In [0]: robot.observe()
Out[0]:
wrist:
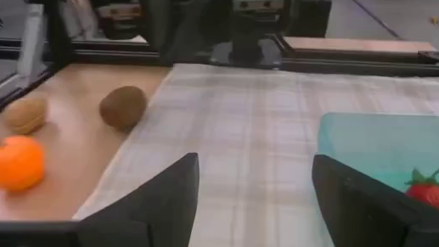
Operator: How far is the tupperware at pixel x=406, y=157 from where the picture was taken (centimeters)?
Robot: 28.0 centimetres
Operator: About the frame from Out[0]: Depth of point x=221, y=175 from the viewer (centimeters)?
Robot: 29.5 centimetres
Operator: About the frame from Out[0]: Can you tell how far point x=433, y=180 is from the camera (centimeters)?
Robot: 23.8 centimetres
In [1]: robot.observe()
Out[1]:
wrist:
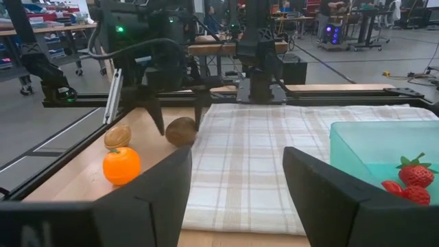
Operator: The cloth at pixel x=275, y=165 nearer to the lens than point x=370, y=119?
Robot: yes
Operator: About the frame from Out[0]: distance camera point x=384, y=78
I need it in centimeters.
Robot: 45.5 centimetres
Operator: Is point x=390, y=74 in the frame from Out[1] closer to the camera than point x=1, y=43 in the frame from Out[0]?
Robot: no
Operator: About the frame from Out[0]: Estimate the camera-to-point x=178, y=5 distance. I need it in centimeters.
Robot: 23.1 centimetres
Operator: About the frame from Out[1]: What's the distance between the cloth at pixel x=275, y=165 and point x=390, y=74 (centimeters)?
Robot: 405.7 centimetres
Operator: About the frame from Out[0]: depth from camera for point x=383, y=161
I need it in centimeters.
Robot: 28.5 centimetres
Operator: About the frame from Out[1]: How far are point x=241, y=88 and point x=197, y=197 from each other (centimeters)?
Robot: 39.7 centimetres
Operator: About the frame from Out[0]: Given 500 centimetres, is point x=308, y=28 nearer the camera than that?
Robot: yes
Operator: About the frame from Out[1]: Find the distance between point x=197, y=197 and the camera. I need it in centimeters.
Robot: 29.6 centimetres
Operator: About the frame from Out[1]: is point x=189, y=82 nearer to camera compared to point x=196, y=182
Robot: no
